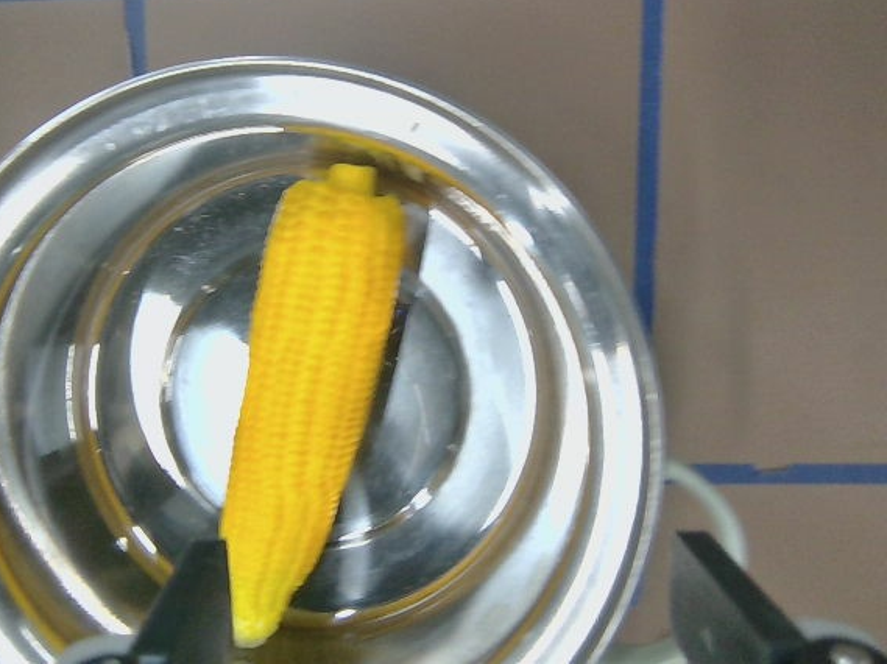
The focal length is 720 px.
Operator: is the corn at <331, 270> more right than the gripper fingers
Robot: no
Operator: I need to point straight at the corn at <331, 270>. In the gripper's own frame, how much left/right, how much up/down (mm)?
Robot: left 35 mm; up 54 mm
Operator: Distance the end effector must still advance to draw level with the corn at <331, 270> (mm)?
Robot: 113 mm
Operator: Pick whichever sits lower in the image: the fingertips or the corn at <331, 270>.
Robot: the fingertips
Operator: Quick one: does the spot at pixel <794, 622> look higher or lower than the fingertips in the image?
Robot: lower
